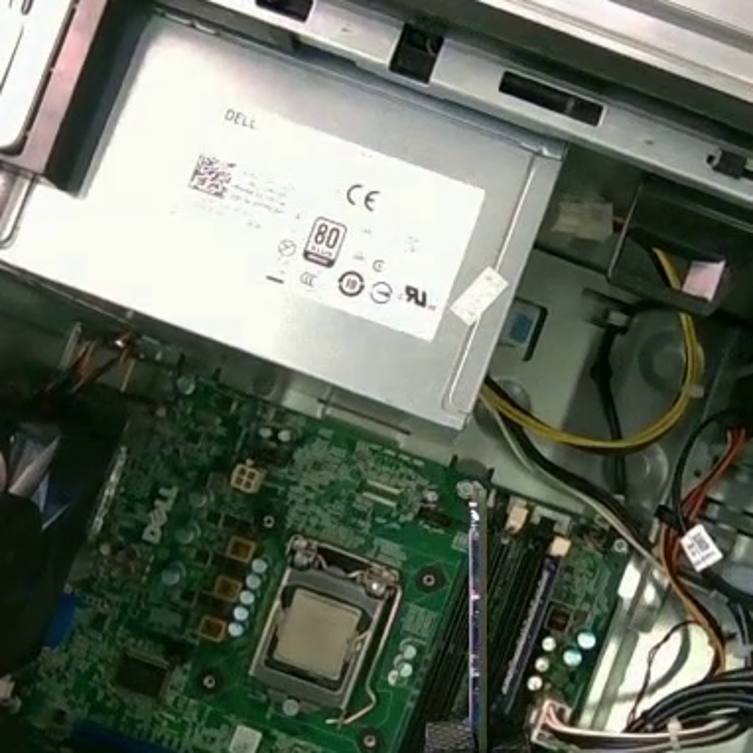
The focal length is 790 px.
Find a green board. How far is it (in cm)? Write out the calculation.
Location: (227, 476)
Opposite edges: (94, 541), (424, 665)
Apparent size = √((424 - 94)² + (665 - 541)²) = 353 px
Actual size ≈ 15.5 cm
Distance from the camera = focal length × actual size / apparent size = 790 × 15.5 / 353 = 34.7 cm
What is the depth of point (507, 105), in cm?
19.6
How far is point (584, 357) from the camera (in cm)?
35.6
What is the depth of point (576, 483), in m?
0.345
